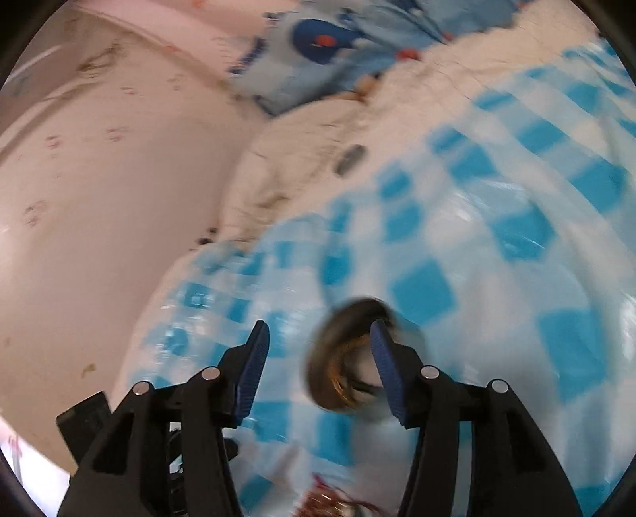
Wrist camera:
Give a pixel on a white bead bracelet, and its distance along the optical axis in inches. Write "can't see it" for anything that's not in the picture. can't see it
